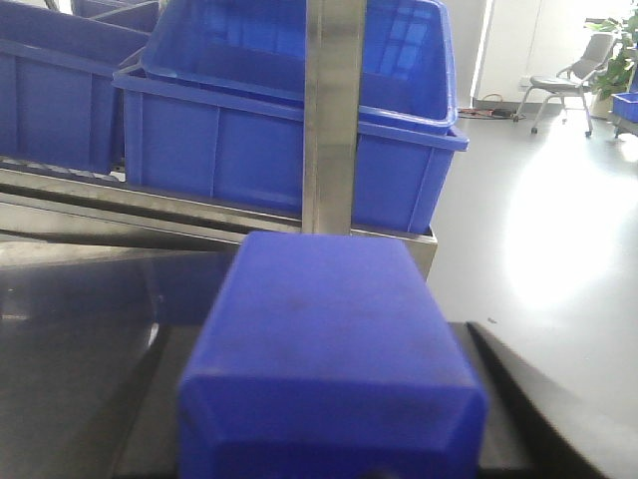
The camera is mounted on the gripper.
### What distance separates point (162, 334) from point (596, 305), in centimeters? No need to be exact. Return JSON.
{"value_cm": 203}

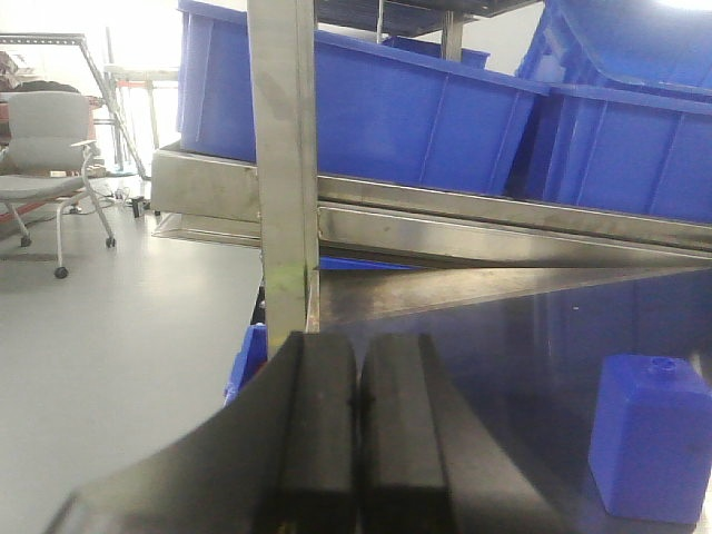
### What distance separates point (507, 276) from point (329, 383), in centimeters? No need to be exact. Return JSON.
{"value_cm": 55}

